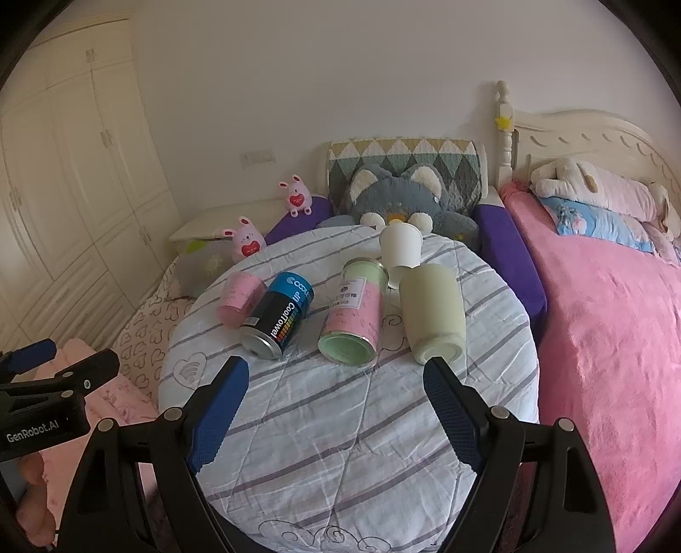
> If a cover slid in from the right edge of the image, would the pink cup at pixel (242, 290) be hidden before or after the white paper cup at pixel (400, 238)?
after
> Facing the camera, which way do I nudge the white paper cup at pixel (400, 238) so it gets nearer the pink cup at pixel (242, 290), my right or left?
right
